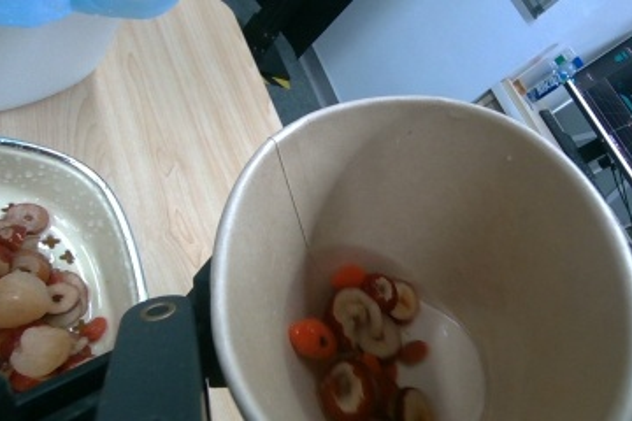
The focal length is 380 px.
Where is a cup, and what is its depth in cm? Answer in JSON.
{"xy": [432, 255], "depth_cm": 13.2}
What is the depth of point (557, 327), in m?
0.083
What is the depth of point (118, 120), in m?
0.366
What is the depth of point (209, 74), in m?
0.486
